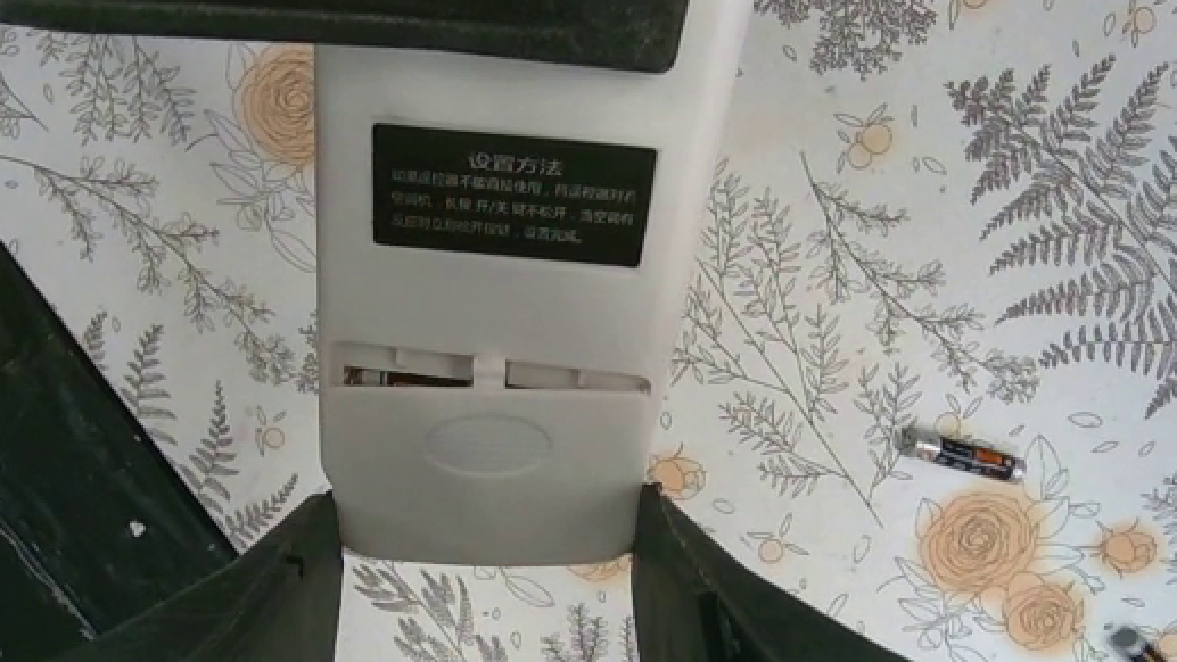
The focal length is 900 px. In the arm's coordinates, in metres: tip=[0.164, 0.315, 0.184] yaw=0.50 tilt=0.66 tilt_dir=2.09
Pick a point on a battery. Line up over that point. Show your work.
Battery: at (932, 447)
Spot straight below the gripper: (491, 513)
Gap right in the image ≈ 0.149 m
Gap up in the image ≈ -0.032 m (measured in the arm's xy plane; from this camera angle, the point appears above the landing spot)
Image right, in the arm's axes = (cos(yaw), sin(yaw)) = (cos(0.50), sin(0.50)) = (0.878, 0.479)
Image up, in the arm's axes = (-sin(yaw), cos(yaw)) = (-0.479, 0.878)
Move = gap right × image right + gap up × image up = 0.149 × (0.878, 0.479) + (-0.032) × (-0.479, 0.878) = (0.146, 0.043) m
Target = tip + move = (0.164, 0.315) + (0.146, 0.043) = (0.310, 0.358) m
Length of the move = √(0.146² + 0.043²) = 0.152 m
Already lined up (within 0.02 m)? 0.152 ≥ 0.02, so no
